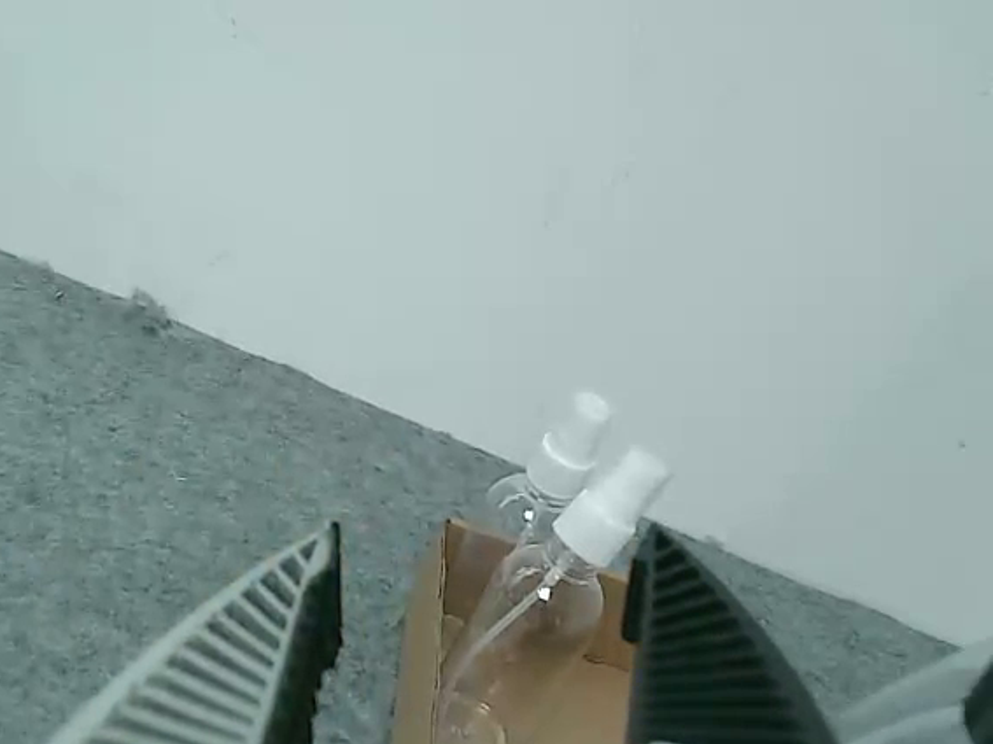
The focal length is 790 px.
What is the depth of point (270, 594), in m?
0.110
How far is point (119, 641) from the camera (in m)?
0.331
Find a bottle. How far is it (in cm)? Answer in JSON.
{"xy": [531, 625], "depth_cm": 31.2}
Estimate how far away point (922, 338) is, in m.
0.534
